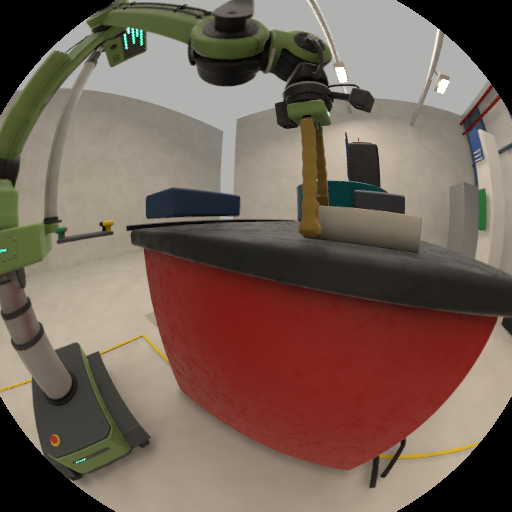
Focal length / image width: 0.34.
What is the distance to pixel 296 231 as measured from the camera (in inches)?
15.18

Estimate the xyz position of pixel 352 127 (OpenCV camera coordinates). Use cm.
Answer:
(231.8, -308.7, 297.8)

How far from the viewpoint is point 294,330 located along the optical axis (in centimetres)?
24.2

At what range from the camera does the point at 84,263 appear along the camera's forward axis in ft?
8.316

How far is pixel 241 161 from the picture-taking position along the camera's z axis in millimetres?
4788

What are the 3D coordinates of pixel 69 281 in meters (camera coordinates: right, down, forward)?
(-2.887, 0.395, 1.593)

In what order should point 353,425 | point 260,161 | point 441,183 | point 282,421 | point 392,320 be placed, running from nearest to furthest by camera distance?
point 392,320
point 353,425
point 282,421
point 441,183
point 260,161

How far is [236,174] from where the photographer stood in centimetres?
496.5

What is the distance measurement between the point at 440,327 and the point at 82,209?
4.665 metres

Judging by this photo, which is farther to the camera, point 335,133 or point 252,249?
point 335,133

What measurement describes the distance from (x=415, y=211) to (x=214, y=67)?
443.4cm

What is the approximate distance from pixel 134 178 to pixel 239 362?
4.707 metres

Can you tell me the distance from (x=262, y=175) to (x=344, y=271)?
16.104 ft

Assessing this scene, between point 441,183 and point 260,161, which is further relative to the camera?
point 260,161

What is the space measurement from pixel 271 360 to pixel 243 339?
0.066 metres

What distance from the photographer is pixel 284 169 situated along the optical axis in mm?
4161

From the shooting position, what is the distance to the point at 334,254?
0.550 ft

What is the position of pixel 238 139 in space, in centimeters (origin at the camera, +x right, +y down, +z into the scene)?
(-55.2, -367.3, 468.9)

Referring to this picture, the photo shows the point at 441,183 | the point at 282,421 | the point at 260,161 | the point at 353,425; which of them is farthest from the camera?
the point at 260,161

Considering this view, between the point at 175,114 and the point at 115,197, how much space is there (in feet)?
10.059

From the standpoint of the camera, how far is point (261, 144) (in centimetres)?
433.7

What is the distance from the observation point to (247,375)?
0.322 m

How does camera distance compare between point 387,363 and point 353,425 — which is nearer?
point 387,363
